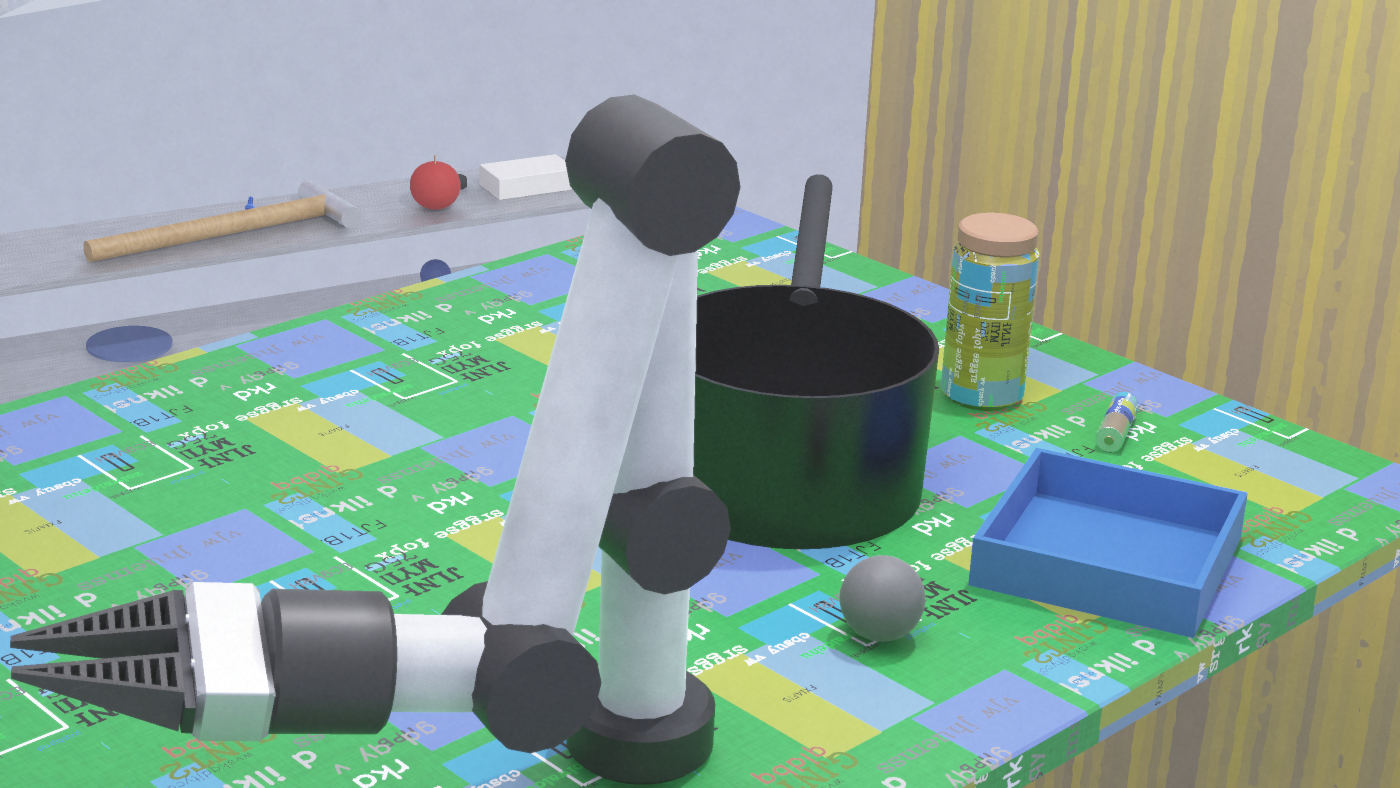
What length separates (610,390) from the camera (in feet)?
3.929

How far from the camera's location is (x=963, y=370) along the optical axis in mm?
1799

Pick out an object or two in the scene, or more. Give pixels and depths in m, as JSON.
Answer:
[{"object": "tray", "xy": [1109, 541], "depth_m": 1.617}, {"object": "ball", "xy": [882, 598], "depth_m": 1.455}]

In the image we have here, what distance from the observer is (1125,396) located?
1.797 meters

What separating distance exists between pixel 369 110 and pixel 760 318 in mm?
3774

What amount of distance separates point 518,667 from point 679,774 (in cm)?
18.8

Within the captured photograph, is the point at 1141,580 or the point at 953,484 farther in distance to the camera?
the point at 953,484

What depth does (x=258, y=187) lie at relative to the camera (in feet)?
15.982

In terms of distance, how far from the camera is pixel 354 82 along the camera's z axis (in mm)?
5559

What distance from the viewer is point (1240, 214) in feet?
6.803

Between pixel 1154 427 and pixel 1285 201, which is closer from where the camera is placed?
pixel 1154 427

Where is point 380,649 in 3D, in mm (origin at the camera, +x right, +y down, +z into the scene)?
(-159, 127, 1165)

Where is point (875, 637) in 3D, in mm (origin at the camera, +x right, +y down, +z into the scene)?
(110, 153, 1469)

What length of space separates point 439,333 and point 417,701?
0.750 metres

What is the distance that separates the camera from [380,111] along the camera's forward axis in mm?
5366

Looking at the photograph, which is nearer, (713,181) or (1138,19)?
(713,181)

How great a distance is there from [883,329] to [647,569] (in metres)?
0.486

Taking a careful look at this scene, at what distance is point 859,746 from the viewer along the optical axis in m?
1.376
